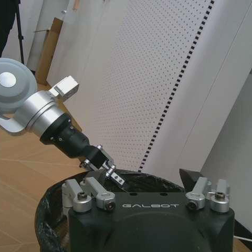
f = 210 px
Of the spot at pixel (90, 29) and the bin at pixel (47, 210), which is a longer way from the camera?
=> The spot at pixel (90, 29) is further away.
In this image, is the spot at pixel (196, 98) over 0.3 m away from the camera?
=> Yep
